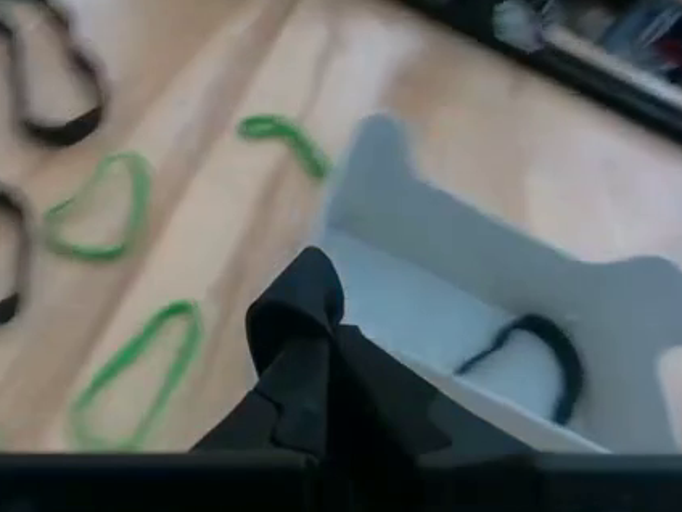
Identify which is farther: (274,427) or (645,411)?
(645,411)

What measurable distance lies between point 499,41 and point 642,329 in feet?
1.335

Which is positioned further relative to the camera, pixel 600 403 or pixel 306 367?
pixel 600 403

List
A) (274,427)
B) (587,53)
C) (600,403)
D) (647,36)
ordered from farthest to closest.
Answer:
1. (647,36)
2. (587,53)
3. (600,403)
4. (274,427)

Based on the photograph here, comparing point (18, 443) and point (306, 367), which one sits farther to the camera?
point (18, 443)

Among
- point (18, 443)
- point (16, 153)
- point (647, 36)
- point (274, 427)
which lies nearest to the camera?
point (274, 427)

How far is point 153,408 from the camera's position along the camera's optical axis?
0.203 meters

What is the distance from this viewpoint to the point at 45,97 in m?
0.278

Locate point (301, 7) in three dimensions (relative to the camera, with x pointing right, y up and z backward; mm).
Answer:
(-38, 230, -480)

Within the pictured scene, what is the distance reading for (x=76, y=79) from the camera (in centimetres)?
29.7

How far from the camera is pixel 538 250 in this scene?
29.6 cm

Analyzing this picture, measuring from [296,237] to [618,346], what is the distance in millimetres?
183

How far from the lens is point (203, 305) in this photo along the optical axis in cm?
24.2

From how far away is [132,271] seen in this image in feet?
0.775

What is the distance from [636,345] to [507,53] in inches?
16.22

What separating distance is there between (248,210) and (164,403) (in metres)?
0.124

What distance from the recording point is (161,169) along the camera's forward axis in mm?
283

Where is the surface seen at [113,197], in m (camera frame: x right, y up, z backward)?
(-0.118, 0.030, -0.257)

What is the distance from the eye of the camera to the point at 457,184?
40.4 cm

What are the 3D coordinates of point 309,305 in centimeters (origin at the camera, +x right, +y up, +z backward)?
(-0.6, -0.9, -10.1)

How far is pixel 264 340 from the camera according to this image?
100 mm

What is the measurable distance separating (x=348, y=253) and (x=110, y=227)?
13.1cm

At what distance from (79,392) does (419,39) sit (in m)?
0.480
